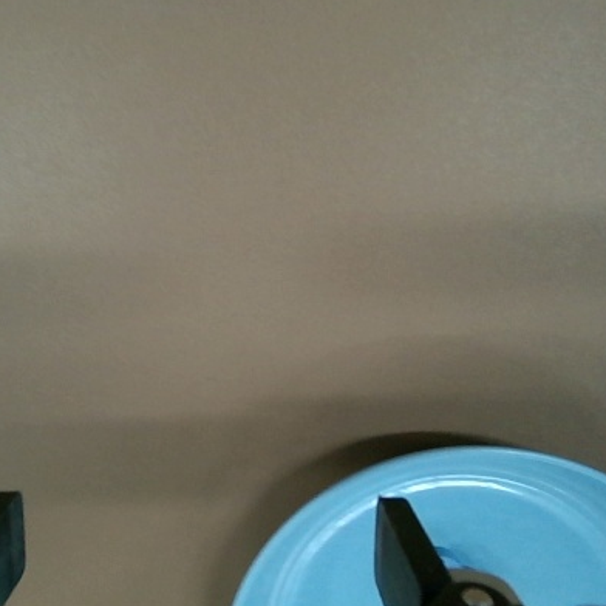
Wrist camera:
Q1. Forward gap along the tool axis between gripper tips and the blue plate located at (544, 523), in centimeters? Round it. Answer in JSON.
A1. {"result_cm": 7}

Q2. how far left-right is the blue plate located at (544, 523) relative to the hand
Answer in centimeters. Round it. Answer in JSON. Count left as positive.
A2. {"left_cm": -13}

